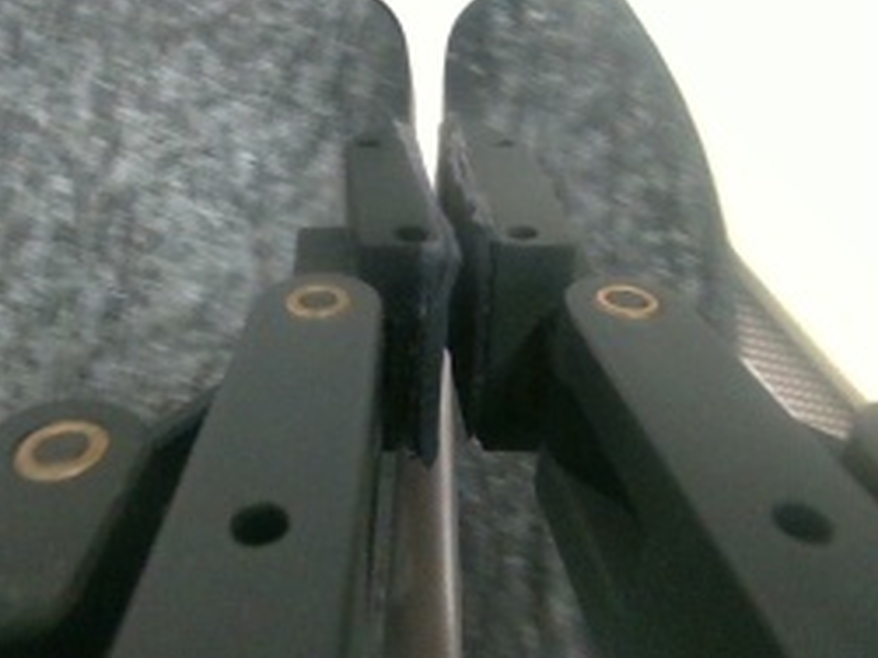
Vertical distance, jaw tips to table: 2.1 inches.
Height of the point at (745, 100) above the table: 0.0 inches.
